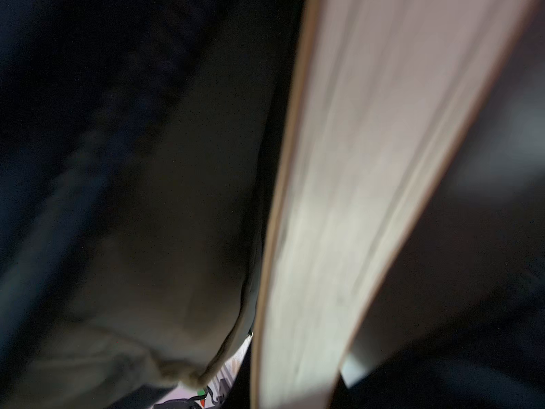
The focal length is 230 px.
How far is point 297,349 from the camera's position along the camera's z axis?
0.235 ft

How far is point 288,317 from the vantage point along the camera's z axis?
7.9 cm

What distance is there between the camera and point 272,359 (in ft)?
0.227

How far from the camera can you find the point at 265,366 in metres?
0.067

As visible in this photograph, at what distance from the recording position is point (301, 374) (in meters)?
0.065

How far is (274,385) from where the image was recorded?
0.207 feet

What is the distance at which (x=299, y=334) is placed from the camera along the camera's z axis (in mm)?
71

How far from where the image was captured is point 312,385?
0.202 feet

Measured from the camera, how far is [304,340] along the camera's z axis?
7.1cm
